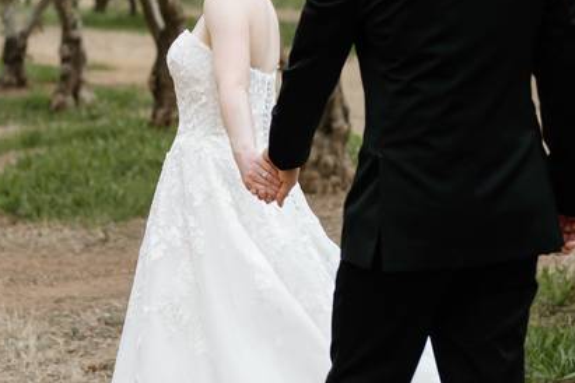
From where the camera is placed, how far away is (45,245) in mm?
11989

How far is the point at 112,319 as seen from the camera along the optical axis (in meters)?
8.95

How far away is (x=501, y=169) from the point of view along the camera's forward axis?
3507mm

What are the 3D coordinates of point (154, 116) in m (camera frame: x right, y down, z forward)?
(-1.92, -1.08, 19.25)

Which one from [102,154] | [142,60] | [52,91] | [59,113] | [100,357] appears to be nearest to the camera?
[100,357]

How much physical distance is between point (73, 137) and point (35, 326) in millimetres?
9761

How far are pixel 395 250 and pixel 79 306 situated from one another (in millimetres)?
6196

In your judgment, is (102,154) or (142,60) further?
(142,60)

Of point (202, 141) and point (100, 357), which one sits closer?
point (202, 141)

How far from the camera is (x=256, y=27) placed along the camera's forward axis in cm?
465

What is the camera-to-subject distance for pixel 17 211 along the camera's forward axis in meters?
13.4

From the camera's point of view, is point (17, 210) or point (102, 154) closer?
point (17, 210)

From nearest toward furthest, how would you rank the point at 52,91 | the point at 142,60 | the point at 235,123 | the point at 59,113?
1. the point at 235,123
2. the point at 59,113
3. the point at 52,91
4. the point at 142,60

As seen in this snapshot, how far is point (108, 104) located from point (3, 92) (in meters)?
3.89

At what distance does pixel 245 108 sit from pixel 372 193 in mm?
1036

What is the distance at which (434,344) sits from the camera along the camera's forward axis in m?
3.86

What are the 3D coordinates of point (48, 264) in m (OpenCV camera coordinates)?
(-1.99, 0.61, 11.14)

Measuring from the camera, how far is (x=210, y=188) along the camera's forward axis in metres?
4.74

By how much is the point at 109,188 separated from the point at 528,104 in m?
10.6

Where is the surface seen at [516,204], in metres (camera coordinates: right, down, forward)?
(0.59, 0.03, 3.51)

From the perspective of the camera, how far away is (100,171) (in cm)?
1508

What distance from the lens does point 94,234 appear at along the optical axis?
1233cm

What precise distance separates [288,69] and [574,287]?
550 cm
